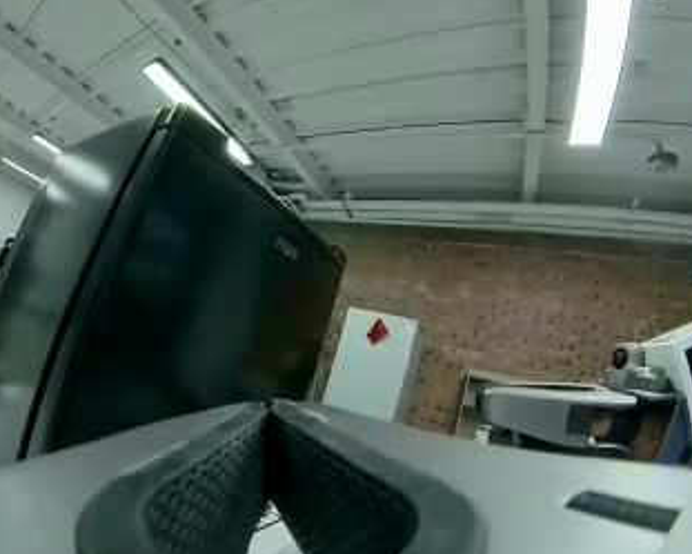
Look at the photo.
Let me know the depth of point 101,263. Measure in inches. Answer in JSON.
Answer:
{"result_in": 9.1}
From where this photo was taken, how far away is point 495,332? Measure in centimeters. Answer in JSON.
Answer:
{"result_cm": 271.8}
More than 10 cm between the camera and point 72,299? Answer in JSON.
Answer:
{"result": true}
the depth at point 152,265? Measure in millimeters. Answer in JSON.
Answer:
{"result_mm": 261}
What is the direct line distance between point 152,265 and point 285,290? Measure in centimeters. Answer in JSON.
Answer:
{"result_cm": 20.9}
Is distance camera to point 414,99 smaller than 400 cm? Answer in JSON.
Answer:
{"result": true}
